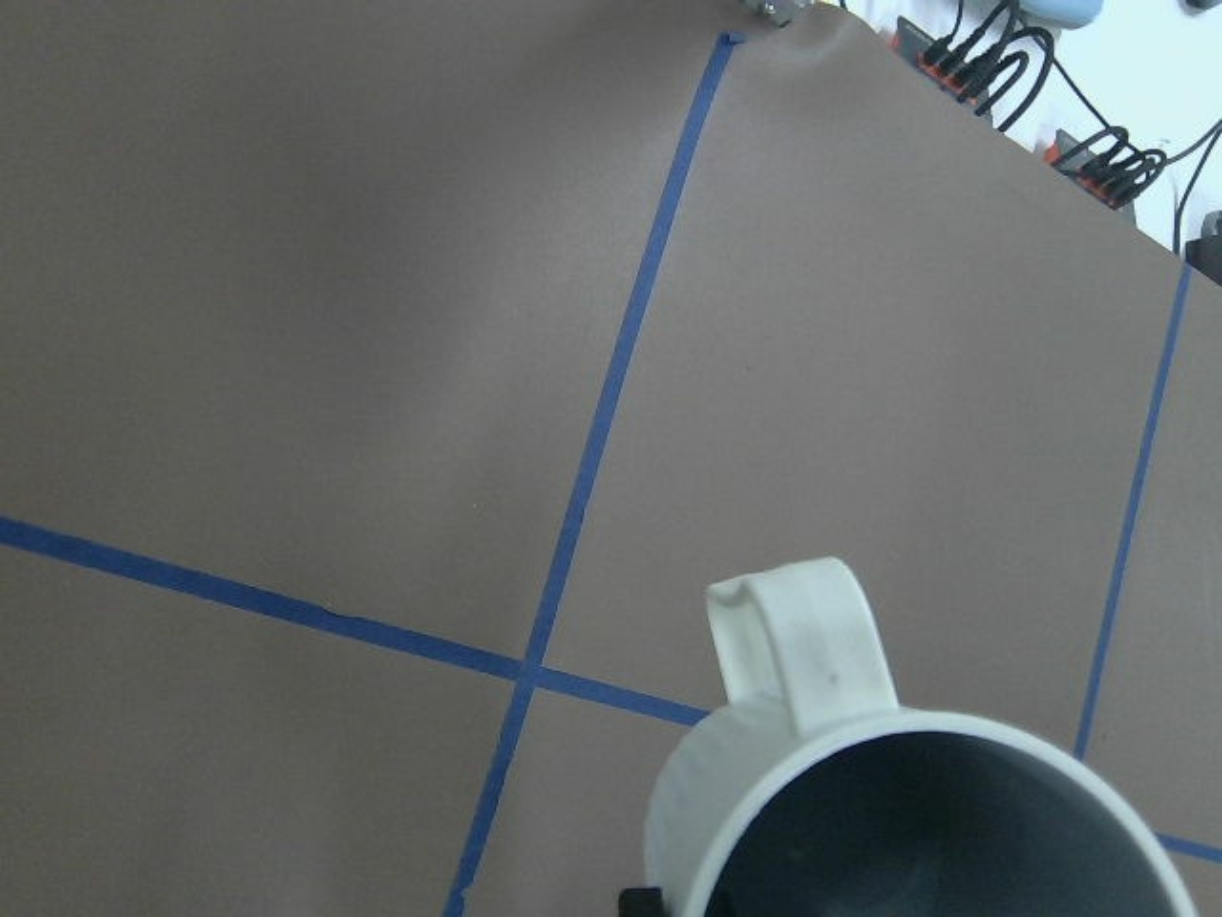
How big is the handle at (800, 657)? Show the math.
Physical span ≈ 3.1 cm
Edge pixels: (776, 570), (820, 726)
Apparent span = √((820 − 776)² + (726 − 570)²) = 162 px
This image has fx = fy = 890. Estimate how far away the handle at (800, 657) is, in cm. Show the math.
Depth = focal length × physical span ÷ apparent span = 890 × 3.1 ÷ 162 = 17.0 cm
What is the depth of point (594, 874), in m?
0.44
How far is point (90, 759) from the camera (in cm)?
35.1
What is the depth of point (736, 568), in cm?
47.9
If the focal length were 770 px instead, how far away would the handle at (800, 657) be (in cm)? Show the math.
Depth = focal length × physical span ÷ apparent span = 770 × 3.1 ÷ 162 = 14.7 cm
